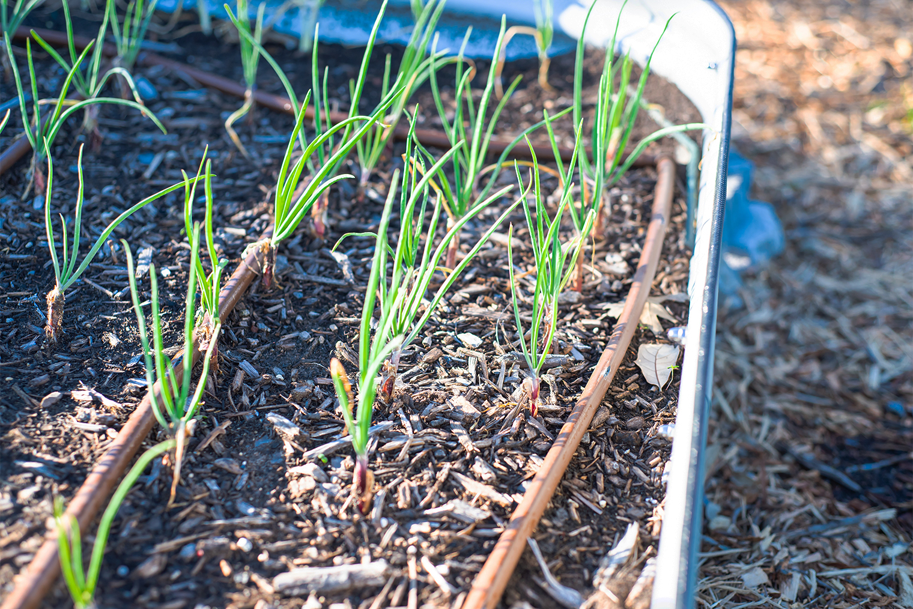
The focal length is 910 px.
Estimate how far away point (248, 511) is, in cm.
46.1
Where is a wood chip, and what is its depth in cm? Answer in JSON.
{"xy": [331, 578], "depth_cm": 43.5}
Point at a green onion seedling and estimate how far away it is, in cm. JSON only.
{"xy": [393, 312], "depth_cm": 44.5}
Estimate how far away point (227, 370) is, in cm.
53.0
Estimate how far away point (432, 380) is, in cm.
53.9
